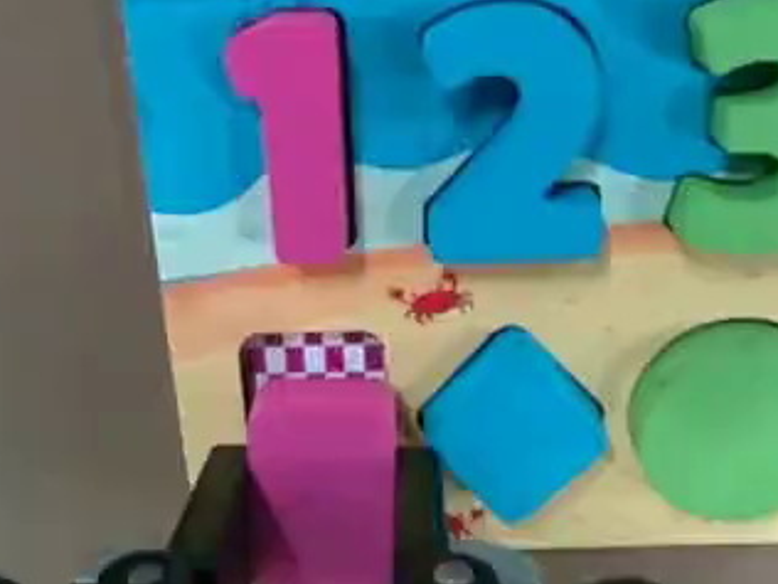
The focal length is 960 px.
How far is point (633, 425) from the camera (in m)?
0.153
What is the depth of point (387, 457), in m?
0.142
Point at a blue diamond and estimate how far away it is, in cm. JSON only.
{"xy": [513, 427], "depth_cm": 15.1}
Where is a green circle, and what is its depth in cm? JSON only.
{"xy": [737, 407], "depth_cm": 15.0}
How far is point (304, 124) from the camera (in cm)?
13.7
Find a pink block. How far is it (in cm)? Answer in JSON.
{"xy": [321, 434], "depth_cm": 14.1}
